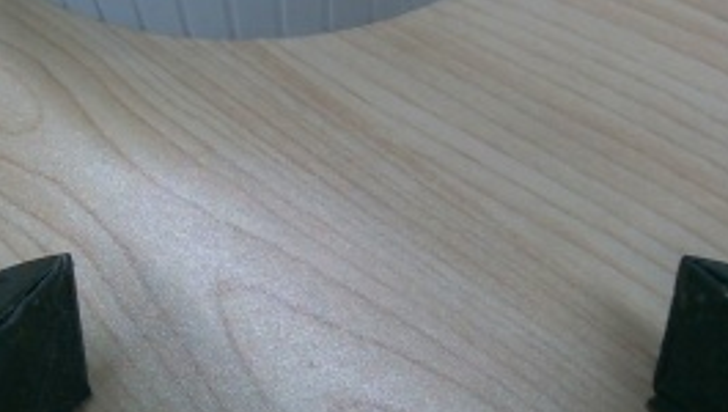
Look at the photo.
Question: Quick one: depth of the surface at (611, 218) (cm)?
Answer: 11.3 centimeters

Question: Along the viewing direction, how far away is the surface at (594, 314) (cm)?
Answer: 10.3 centimeters

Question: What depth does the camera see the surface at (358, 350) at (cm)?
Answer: 9.7 centimeters

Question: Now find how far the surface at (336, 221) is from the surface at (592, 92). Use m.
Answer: 0.061 meters

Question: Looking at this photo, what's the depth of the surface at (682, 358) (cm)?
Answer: 8.1 centimeters

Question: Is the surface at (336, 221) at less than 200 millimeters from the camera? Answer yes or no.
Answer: yes

